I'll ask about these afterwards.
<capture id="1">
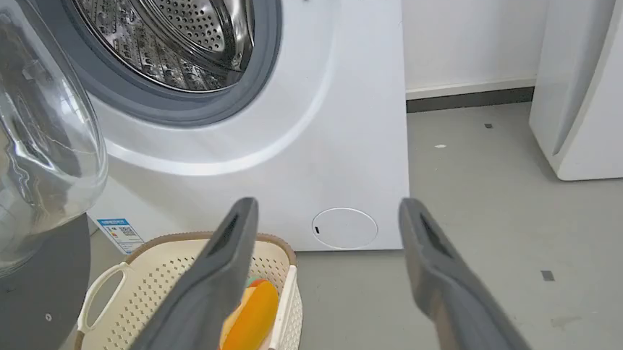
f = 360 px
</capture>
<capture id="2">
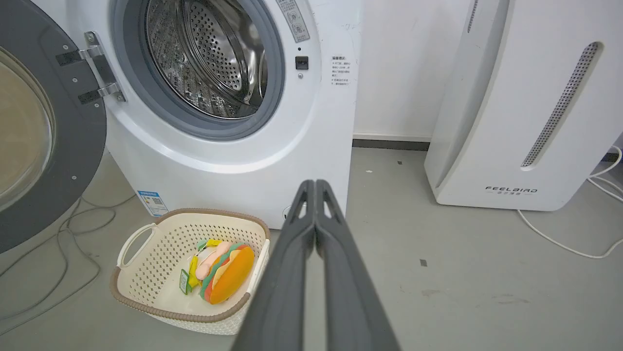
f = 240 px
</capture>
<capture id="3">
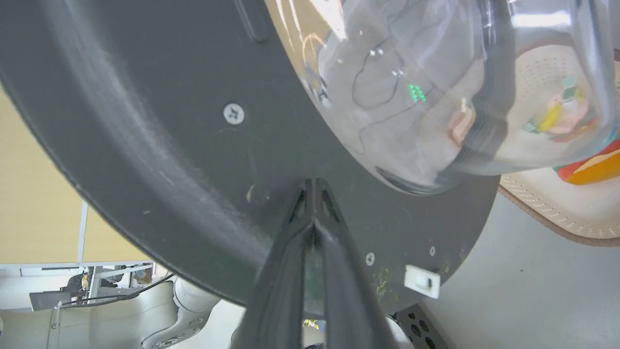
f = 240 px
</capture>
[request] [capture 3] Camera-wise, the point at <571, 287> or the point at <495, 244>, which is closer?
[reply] point at <571, 287>
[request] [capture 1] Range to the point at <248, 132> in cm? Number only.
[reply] 52.9
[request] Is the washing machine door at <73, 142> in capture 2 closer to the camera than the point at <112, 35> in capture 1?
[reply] Yep
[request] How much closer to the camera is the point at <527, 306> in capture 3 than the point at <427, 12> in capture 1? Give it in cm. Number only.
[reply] 39.7
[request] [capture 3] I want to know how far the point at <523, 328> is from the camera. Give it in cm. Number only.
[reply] 42.9
